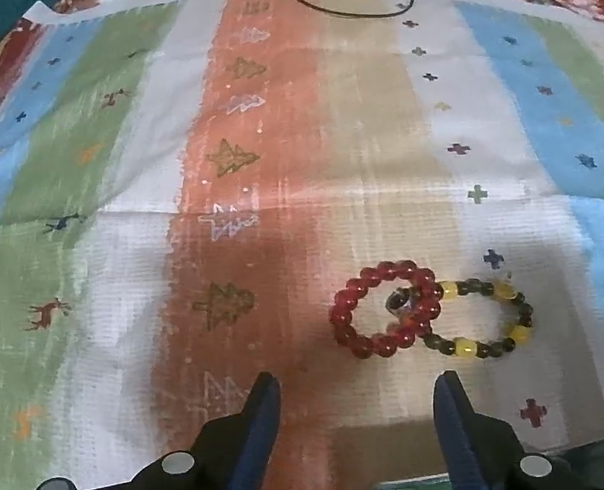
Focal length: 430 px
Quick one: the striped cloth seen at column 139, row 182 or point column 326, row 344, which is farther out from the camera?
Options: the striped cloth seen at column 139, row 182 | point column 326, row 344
the striped cloth seen at column 139, row 182
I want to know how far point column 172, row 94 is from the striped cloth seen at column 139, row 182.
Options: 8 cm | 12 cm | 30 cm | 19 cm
12 cm
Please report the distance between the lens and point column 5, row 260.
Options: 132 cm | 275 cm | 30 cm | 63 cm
30 cm
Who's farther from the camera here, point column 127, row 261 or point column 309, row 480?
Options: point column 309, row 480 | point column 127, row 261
point column 127, row 261
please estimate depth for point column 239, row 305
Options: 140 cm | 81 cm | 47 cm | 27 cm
27 cm
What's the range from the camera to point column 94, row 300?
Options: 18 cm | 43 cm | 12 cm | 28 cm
28 cm
